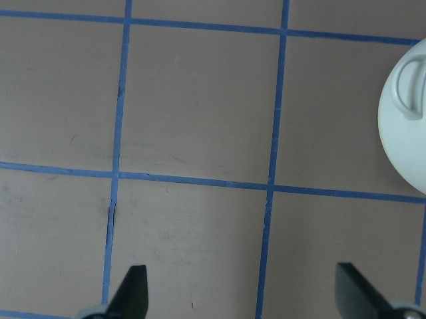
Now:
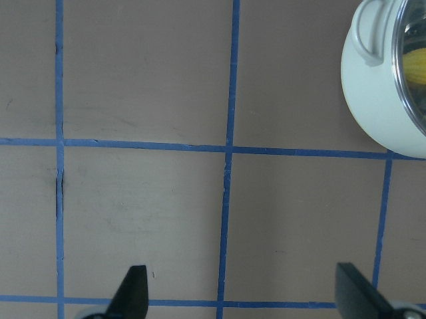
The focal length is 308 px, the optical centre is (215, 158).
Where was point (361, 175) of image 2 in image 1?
[399, 218]
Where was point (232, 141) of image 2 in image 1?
[274, 180]
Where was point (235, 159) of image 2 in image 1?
[276, 197]
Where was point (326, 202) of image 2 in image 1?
[364, 243]
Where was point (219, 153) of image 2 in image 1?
[261, 191]
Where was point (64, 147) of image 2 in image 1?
[119, 179]
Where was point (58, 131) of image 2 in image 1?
[115, 165]
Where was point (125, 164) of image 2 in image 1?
[173, 197]
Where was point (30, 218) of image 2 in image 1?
[82, 244]
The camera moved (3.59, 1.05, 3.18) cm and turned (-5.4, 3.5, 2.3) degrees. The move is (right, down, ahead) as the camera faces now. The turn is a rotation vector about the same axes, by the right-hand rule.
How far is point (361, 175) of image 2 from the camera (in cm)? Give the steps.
Same point in image 1: (399, 218)
Lens distortion: small
Corrected for the turn = (399, 218) rotated by (5.4, -3.5, -2.3) degrees = (374, 180)
Shift in x = 374 - 361 = 13 px
Pixels from centre = 374 - 215 = 159 px
Depth = (focal length · move right - pixels from centre · move ahead) / shift = (308 · 3.59 - 159 · 3.18) / 13 = (1105.72 - 505.62) / 13 = 600.1 / 13 = 46.2 cm
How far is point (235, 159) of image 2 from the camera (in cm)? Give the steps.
Same point in image 1: (276, 197)
Lens distortion: small
Corrected for the turn = (276, 197) rotated by (5.4, -3.5, -2.3) degrees = (257, 165)
Shift in x = 257 - 235 = 22 px
Pixels from centre = 257 - 215 = 42 px
Depth = (focal length · move right - pixels from centre · move ahead) / shift = (308 · 3.59 - 42 · 3.18) / 22 = (1105.72 - 133.56) / 22 = 972.16 / 22 = 44.2 cm
